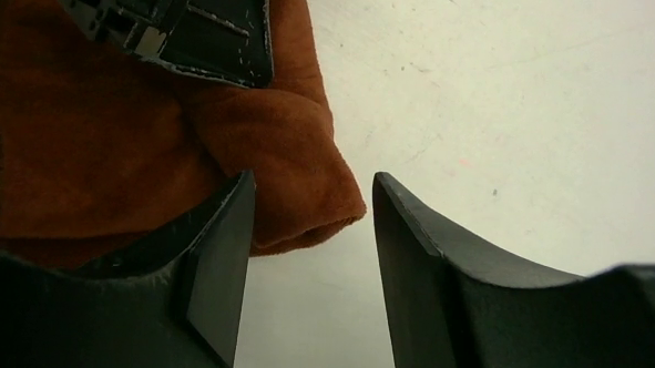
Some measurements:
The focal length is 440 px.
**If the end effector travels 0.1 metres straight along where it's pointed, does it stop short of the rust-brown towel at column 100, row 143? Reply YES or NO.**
NO

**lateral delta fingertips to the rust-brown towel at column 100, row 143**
left: 0.100 metres

